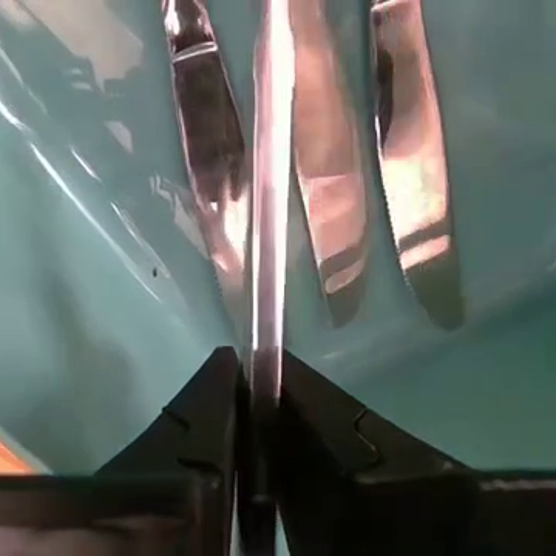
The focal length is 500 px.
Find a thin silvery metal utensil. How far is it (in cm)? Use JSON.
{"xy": [408, 113], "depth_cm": 14.4}
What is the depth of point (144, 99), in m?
0.138
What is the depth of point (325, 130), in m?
0.145
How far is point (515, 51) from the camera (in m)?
0.138
